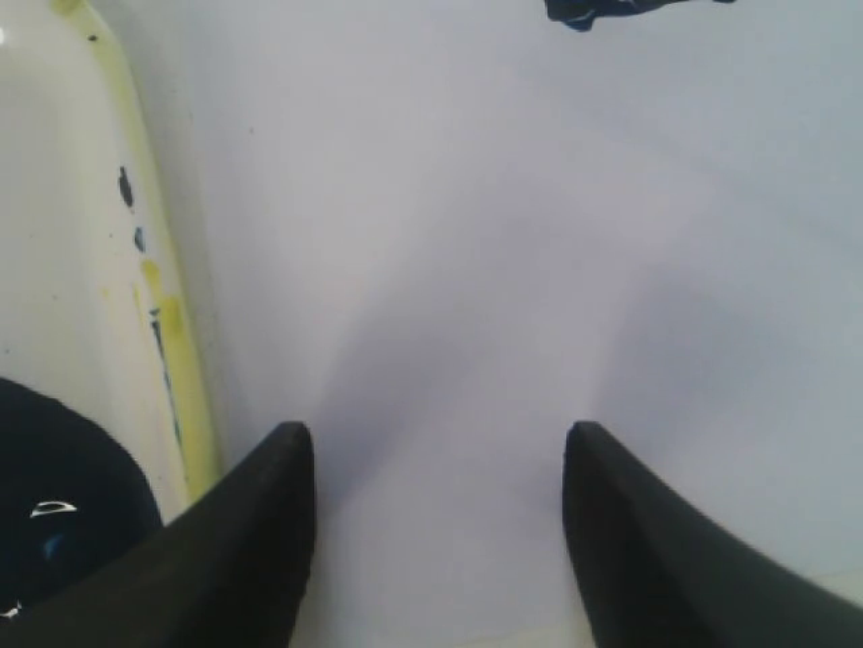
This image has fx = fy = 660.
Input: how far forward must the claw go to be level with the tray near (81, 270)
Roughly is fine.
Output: Still 3 centimetres.
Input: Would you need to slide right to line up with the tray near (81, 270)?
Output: no
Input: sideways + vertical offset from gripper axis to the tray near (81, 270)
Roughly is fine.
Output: Move 7 centimetres to the left and 3 centimetres up.
